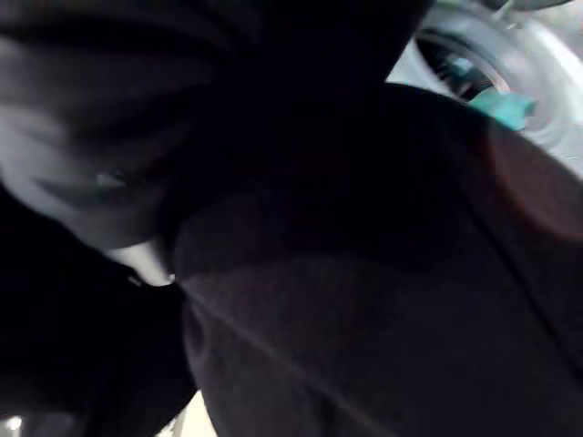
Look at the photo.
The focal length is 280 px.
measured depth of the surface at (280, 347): 3 inches
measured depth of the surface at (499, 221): 4 inches
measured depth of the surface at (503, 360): 3 inches
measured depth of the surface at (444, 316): 3 inches
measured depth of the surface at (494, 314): 3 inches
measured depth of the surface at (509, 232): 4 inches
